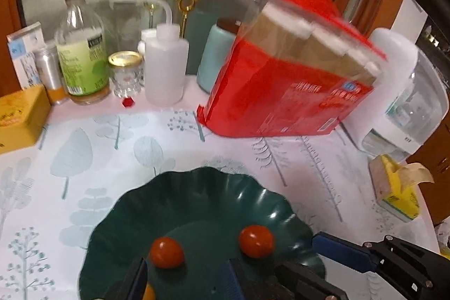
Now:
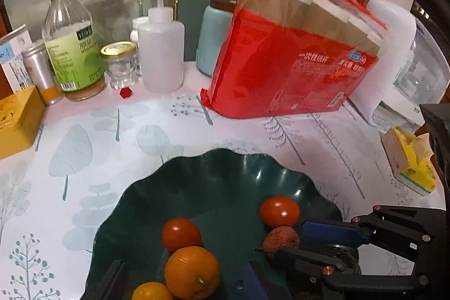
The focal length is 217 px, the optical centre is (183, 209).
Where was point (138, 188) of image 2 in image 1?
[132, 196]
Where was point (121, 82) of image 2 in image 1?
[125, 91]
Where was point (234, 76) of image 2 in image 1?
[228, 99]
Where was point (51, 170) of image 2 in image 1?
[53, 170]
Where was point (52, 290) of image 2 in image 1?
[47, 279]
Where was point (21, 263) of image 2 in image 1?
[19, 253]
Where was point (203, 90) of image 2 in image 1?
[199, 107]
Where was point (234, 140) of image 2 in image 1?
[222, 158]
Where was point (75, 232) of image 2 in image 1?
[72, 230]
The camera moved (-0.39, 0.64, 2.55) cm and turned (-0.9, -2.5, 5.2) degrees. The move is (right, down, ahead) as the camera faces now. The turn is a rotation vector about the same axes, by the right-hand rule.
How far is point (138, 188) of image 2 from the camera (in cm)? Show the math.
In image 1: (132, 196)
Lens distortion: small
With the camera's turn undone = (132, 196) rotated by (0.9, 2.5, -5.2) degrees = (141, 197)
Shift in y = 197 - 188 = 9 px, too small to triangulate
Depth: about 17.8 cm
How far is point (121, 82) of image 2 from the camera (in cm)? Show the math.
In image 1: (125, 91)
Lens distortion: too large to triangulate
Depth: about 27.5 cm
